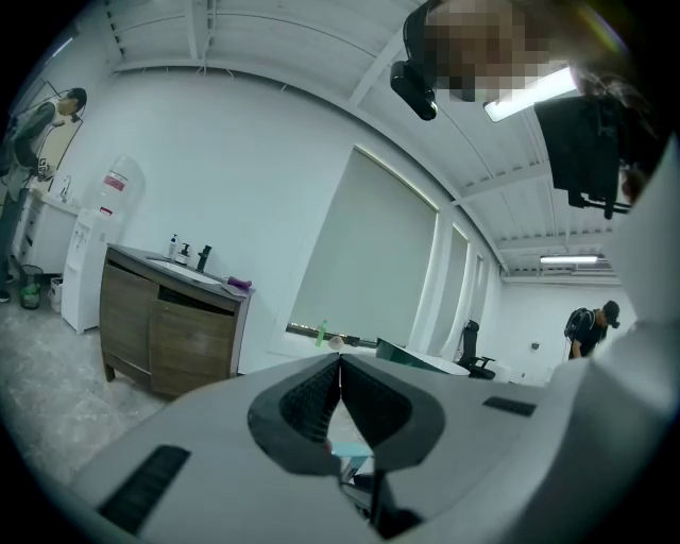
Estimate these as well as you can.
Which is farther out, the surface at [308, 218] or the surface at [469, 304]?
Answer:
In this photo, of the surface at [308, 218] and the surface at [469, 304], the more distant one is the surface at [469, 304].
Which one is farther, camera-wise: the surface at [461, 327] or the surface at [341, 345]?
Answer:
Between the surface at [461, 327] and the surface at [341, 345], the greater distance from the camera belongs to the surface at [461, 327].
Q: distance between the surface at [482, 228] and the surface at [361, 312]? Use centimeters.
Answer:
In the real scene, the surface at [482, 228] and the surface at [361, 312] are separated by 268 centimeters, point to point.
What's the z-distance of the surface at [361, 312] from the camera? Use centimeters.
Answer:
The surface at [361, 312] sits 165 centimeters from the camera.
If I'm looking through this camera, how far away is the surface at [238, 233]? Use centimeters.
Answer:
The surface at [238, 233] is at a depth of 105 centimeters.
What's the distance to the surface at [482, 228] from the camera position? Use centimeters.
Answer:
The surface at [482, 228] appears at a camera distance of 224 centimeters.
